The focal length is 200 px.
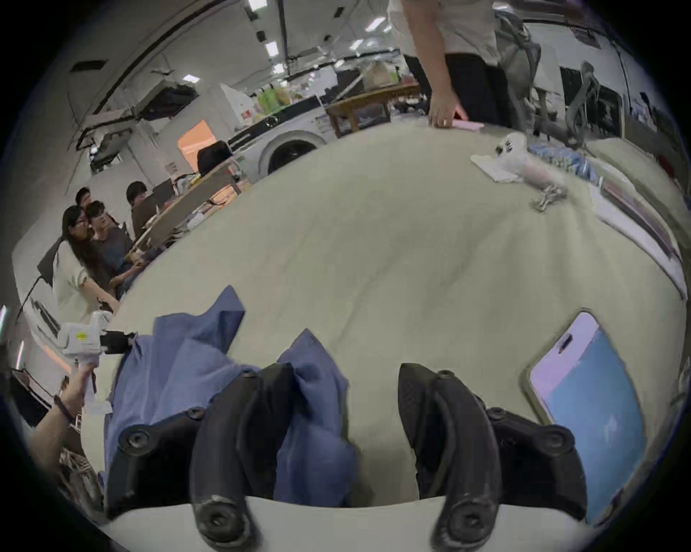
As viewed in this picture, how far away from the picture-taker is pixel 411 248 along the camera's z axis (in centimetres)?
17.3

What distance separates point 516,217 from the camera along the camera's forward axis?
0.147 meters

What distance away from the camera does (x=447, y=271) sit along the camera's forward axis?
0.144 metres

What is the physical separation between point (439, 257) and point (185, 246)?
79.4cm

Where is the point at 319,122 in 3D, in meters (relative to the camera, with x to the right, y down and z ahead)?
(-0.148, -0.866, 0.935)

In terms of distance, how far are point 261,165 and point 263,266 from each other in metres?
1.082

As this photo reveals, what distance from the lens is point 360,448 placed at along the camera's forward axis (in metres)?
0.087

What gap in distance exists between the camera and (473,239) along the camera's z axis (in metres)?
0.153

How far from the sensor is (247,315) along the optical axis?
19.4 cm

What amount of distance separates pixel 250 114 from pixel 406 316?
1.678 m

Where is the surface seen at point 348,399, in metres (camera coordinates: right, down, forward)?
(0.002, 0.075, 0.110)

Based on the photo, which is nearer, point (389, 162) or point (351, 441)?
point (351, 441)

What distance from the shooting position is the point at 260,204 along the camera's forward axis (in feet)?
1.546

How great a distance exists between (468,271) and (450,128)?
0.525 meters

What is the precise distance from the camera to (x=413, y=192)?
0.771 ft

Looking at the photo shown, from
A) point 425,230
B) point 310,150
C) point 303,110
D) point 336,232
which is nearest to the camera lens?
point 425,230

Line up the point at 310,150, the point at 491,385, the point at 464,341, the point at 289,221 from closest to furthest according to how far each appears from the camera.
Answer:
the point at 491,385 < the point at 464,341 < the point at 289,221 < the point at 310,150

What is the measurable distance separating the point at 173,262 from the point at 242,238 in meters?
0.415

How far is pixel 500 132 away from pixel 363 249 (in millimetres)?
521

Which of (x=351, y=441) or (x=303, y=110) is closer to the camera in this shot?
(x=351, y=441)

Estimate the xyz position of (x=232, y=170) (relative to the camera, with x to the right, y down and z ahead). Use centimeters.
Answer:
(-66.5, -62.2, 98.1)

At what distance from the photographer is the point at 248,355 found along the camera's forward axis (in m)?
0.157

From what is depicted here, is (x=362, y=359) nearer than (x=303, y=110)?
Yes
